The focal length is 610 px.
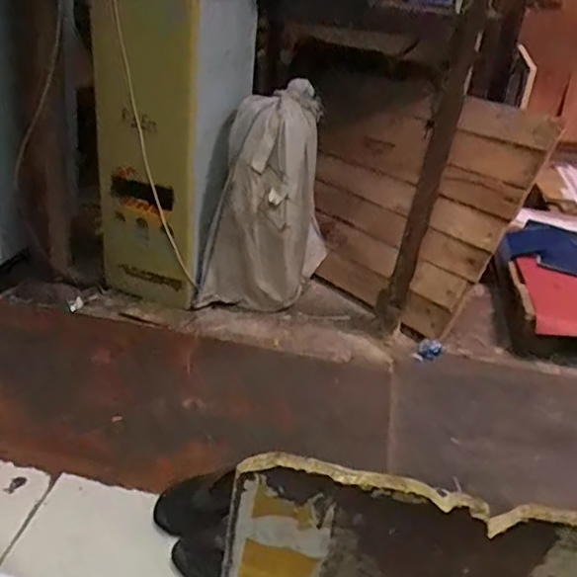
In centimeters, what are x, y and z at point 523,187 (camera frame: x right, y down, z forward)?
(61.9, -26.7, 160.1)

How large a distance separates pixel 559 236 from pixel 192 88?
1377 mm

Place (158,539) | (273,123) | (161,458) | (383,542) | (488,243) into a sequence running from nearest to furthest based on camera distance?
(383,542)
(158,539)
(161,458)
(273,123)
(488,243)

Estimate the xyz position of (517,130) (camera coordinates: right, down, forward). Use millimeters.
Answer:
(605, -417, 1606)

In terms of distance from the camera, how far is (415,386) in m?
1.479

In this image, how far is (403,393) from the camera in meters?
1.451

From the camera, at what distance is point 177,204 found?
1.561 meters

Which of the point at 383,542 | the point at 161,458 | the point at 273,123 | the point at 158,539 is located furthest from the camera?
the point at 273,123

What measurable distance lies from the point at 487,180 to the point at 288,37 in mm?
983

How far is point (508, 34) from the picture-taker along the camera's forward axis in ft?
6.617

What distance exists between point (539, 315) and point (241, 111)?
985mm

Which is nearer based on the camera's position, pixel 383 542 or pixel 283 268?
pixel 383 542

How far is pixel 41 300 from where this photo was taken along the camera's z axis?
171.8 cm

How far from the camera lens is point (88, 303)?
164.3 cm

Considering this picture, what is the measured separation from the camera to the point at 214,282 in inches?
65.90

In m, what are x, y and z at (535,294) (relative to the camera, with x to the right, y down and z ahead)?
(0.721, 0.019, 1.776)

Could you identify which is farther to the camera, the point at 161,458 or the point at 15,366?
the point at 15,366

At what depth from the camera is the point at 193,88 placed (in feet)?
4.680

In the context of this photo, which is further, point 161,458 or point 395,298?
point 395,298

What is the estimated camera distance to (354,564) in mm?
657

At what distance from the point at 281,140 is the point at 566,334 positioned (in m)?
0.934

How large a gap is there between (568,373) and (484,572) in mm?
1110

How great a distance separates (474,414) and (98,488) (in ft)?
2.744
